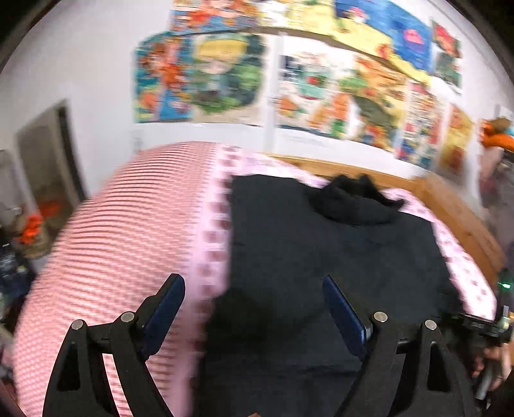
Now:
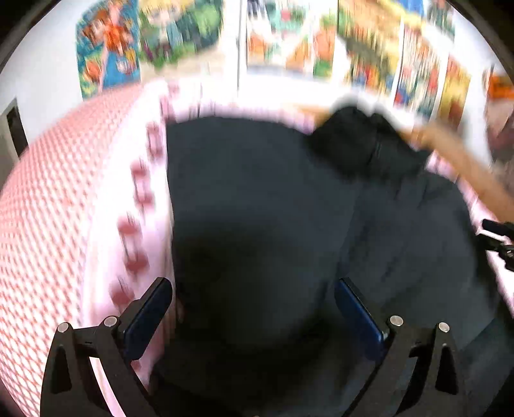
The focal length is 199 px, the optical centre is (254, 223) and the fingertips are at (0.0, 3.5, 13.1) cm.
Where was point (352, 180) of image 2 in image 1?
[339, 225]
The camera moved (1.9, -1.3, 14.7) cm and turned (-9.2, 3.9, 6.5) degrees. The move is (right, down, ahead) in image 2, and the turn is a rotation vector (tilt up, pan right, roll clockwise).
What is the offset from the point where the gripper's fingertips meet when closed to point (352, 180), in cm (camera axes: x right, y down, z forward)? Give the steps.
In image 1: (339, 225)
Lens distortion: too large to triangulate
Depth by eye ~ 21.5 cm
Right of the camera ~ 11.9 cm
Down from the camera ~ -5.2 cm
Offset = (right, down, depth) - fingertips = (11.9, -5.2, 21.5) - (0.0, 3.5, 13.1) = (11.9, -8.7, 8.4) cm
Is that point where the fingertips would close? no
